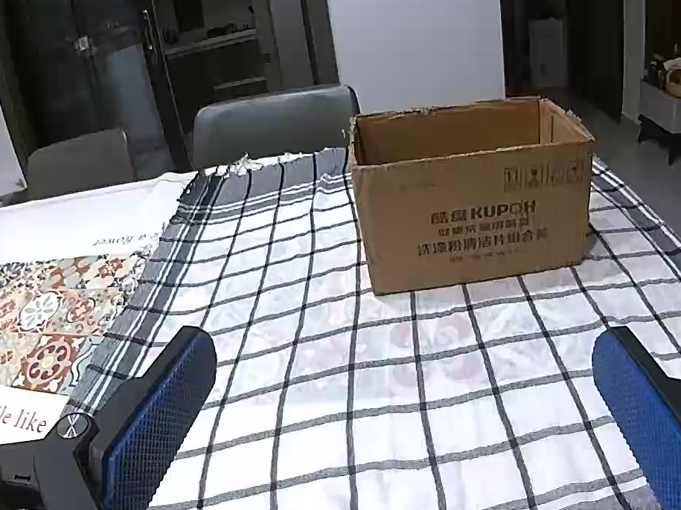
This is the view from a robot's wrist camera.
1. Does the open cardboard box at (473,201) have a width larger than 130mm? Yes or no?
yes
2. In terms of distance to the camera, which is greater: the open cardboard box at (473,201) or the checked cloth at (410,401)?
open cardboard box
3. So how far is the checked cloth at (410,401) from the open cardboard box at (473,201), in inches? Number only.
7.2
